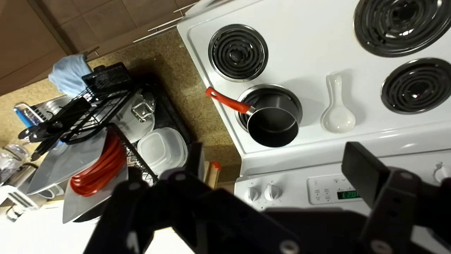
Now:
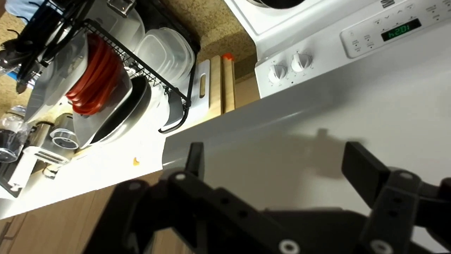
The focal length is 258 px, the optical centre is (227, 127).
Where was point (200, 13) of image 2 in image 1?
[203, 123]
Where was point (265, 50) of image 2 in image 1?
[248, 168]
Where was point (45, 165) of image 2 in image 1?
[12, 205]
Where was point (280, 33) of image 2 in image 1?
[263, 158]
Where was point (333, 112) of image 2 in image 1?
out of view
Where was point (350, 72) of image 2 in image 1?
out of view
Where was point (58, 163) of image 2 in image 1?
[26, 207]
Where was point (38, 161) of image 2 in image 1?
[7, 199]
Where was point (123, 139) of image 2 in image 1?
hidden
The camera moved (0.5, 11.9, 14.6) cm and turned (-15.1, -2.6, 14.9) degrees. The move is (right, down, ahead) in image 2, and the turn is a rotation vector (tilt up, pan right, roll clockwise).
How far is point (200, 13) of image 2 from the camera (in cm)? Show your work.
Match in image 1: (203, 123)
Lens distortion: small
Without the rotation = (203, 123) rotated by (15.1, 2.6, -14.9) degrees = (205, 59)
Disparity in y = 59 - 13 = 46 px
Pixels from centre = 59 - 127 = -68 px
Depth = (focal length * move down - pixels from centre * move ahead) / disparity = (258 * 11.9 - (-68) * 14.6) / 46 = (3070.2 - (-992.8)) / 46 = 4063 / 46 = 88.3 cm
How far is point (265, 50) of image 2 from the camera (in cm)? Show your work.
Match in image 1: (248, 168)
Lens distortion: small
Without the rotation = (248, 168) rotated by (15.1, 2.6, -14.9) degrees = (261, 92)
Disparity in y = 92 - 50 = 42 px
Pixels from centre = 92 - 127 = -35 px
Depth = (focal length * move down - pixels from centre * move ahead) / disparity = (258 * 11.9 - (-35) * 14.6) / 42 = (3070.2 - (-511)) / 42 = 3581.2 / 42 = 85.3 cm
